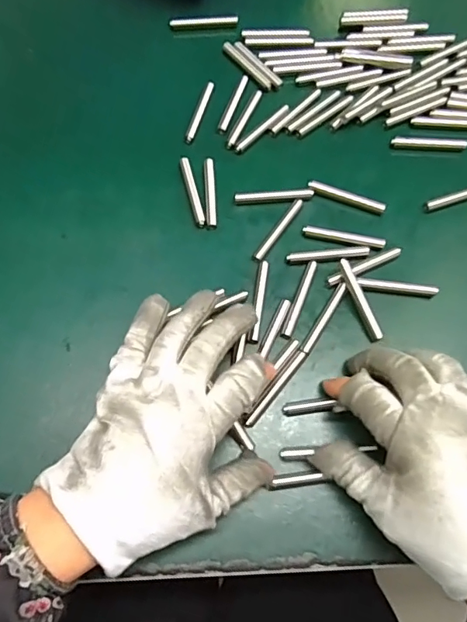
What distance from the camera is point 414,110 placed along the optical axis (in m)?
0.386

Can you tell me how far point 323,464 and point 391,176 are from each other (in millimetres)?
226

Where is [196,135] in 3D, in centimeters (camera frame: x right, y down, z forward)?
(-2.9, -13.8, 37.6)

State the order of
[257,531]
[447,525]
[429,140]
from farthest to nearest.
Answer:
1. [429,140]
2. [257,531]
3. [447,525]

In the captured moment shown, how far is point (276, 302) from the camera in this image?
12.87 inches

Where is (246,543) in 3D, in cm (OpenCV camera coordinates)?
(0.7, 13.4, 27.6)

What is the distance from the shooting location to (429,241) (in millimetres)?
349

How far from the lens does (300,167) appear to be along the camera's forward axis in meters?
0.375

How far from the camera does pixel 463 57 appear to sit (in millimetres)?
408

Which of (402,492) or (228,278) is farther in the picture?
(228,278)

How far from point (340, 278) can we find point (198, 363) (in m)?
0.122

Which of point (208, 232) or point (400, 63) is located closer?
point (208, 232)

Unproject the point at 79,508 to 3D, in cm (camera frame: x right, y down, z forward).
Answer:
(-7.4, 9.5, 23.1)

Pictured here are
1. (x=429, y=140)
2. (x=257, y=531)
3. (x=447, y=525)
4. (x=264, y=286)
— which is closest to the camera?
(x=447, y=525)

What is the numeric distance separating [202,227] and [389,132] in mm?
172

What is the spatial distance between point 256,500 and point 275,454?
0.094ft

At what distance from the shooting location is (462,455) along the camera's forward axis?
23.5cm

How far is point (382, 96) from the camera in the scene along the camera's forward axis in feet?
1.283

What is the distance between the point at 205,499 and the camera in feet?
0.806

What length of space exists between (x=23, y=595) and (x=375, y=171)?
349mm

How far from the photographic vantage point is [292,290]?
332mm

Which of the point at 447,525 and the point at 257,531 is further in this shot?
the point at 257,531

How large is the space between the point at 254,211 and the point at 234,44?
6.46 inches
